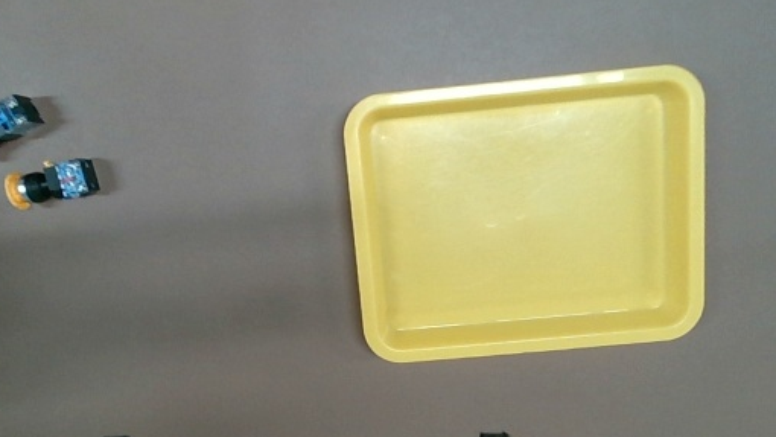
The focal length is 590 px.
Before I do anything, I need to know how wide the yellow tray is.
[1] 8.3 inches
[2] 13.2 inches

2

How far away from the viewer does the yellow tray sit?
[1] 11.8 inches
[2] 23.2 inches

2

